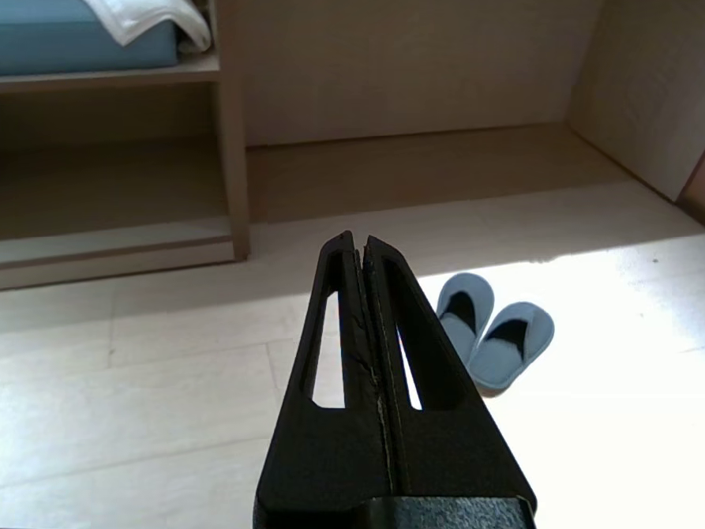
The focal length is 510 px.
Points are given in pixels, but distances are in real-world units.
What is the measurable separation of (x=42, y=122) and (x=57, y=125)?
0.116 ft

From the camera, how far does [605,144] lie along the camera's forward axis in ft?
5.447

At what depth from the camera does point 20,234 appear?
3.389 ft

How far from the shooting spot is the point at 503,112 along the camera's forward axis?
174.2cm

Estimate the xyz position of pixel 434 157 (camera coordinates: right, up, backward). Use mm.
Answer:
(247, 325, -1575)

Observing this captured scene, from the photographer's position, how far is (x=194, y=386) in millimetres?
875

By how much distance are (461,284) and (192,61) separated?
0.691 m

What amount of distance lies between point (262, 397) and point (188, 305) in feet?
0.911

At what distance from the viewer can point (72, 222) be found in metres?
1.079

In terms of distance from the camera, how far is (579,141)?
1.711m

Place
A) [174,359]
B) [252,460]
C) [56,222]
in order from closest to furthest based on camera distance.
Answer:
[252,460] → [174,359] → [56,222]

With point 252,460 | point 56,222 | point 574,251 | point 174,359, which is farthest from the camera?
point 574,251

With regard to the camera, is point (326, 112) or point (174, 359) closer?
point (174, 359)

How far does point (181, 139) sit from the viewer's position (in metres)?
1.385

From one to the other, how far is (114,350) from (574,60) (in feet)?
5.303

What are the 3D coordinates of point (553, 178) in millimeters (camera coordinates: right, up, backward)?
(583, 252, -1526)

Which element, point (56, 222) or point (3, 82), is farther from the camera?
point (56, 222)

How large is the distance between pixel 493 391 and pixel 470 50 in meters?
1.088

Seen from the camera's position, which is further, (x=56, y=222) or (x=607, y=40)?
(x=607, y=40)

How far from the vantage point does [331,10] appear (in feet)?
4.520

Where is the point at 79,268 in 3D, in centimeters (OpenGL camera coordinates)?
(-57.0, -0.9, -102.7)

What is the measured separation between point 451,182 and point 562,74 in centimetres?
61.1

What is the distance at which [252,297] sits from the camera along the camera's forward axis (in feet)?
3.479
